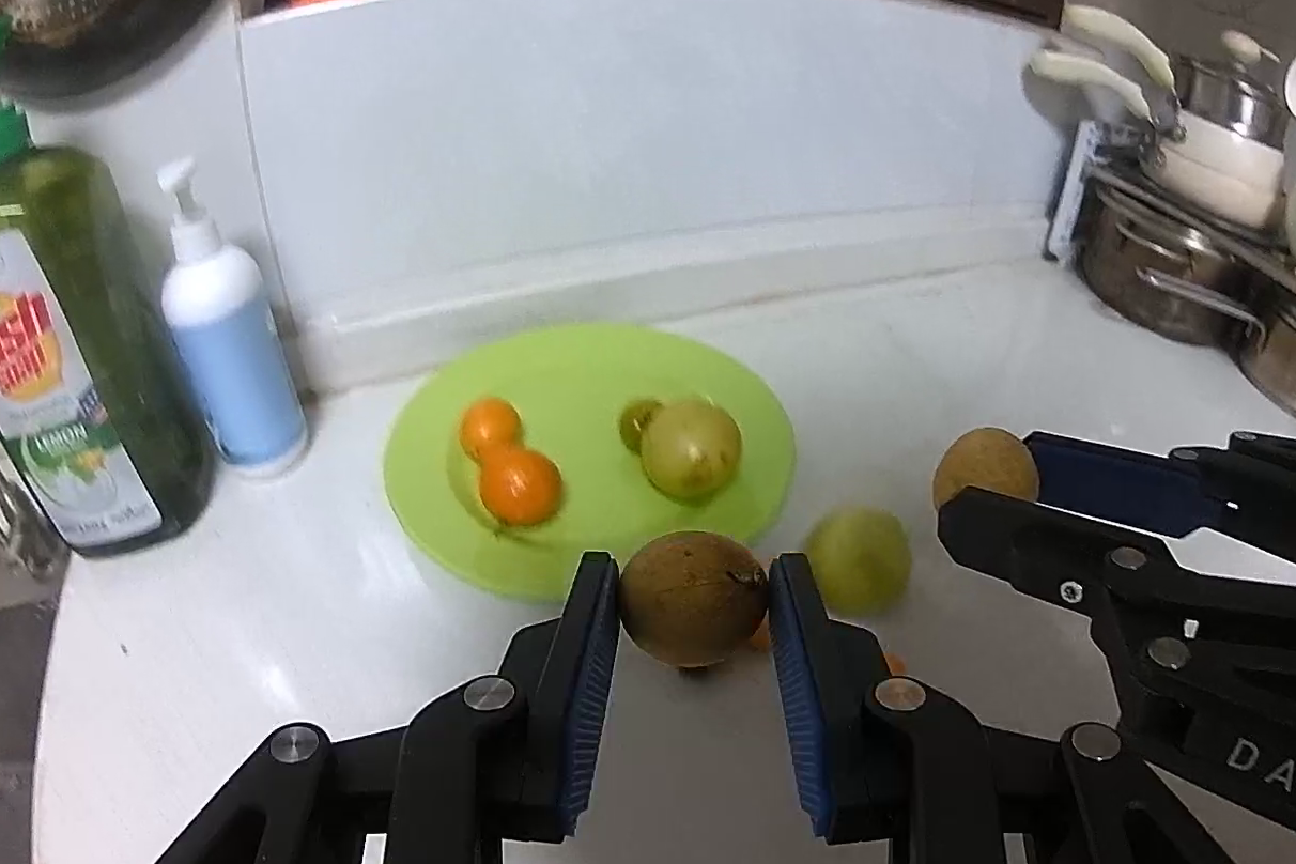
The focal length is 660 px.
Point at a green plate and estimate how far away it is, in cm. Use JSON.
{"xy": [734, 380], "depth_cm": 39.8}
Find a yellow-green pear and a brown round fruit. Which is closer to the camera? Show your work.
Yellow-green pear: at (693, 446), depth ~ 30.9 cm
Brown round fruit: at (693, 599), depth ~ 10.9 cm
Depths: 10.9 < 30.9
Answer: brown round fruit
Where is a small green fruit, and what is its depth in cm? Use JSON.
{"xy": [639, 422], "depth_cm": 34.8}
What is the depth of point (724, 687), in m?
0.256
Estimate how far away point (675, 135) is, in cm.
42.2
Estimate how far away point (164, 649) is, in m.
0.230
